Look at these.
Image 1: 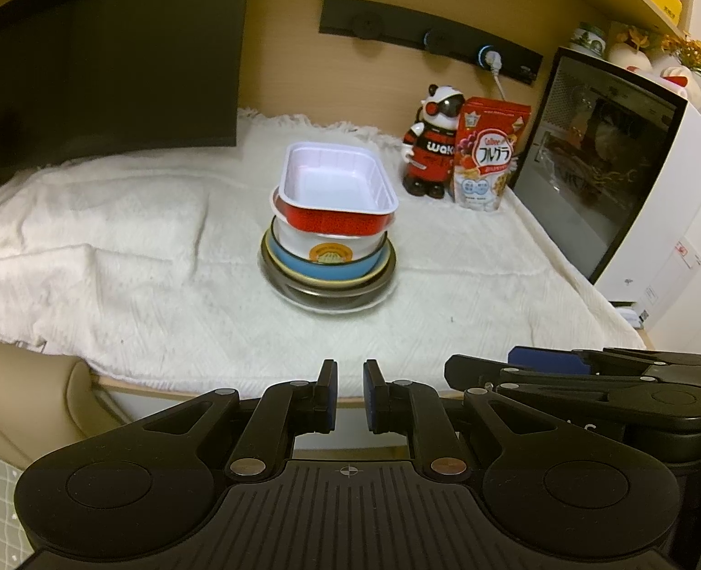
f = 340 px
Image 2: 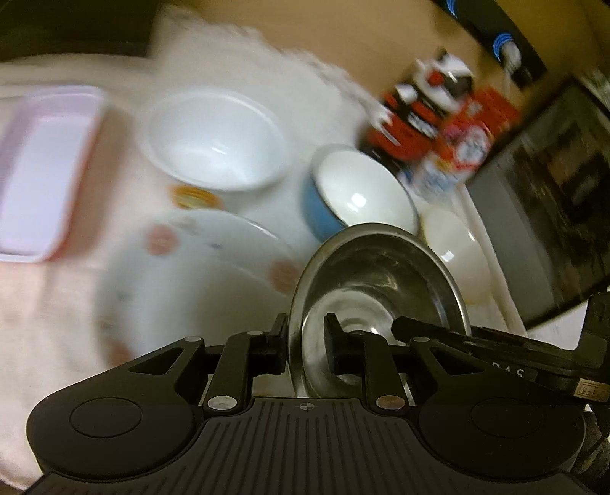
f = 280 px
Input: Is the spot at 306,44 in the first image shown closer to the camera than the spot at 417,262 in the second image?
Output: Nope
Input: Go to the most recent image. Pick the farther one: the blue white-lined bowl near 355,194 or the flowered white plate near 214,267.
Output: The blue white-lined bowl
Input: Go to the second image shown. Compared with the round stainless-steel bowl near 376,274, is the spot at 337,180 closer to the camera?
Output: Nope
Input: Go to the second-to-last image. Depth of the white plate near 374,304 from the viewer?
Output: 42.9 centimeters
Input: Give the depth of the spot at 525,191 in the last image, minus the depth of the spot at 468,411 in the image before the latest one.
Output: 34.4 centimeters
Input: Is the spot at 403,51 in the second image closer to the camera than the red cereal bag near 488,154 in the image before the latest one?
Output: Yep
